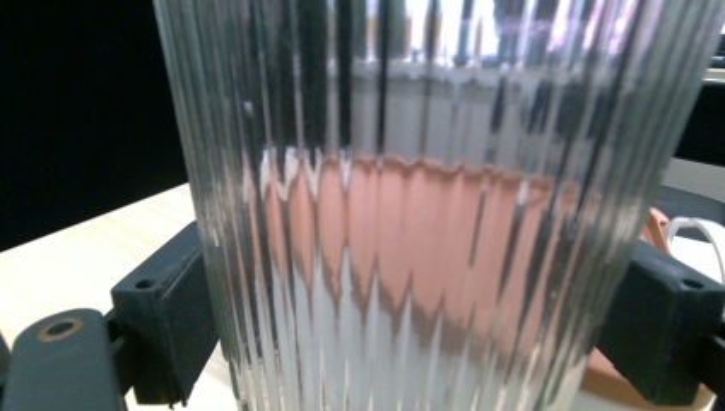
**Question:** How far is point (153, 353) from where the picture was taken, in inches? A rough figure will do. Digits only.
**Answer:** 3

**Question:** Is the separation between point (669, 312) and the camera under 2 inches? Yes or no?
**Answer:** no

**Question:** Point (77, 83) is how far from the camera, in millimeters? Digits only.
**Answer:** 1080

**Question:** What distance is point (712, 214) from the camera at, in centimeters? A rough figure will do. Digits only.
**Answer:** 92

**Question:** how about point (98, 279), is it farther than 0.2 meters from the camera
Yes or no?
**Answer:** yes

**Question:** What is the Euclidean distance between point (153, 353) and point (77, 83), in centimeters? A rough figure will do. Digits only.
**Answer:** 134

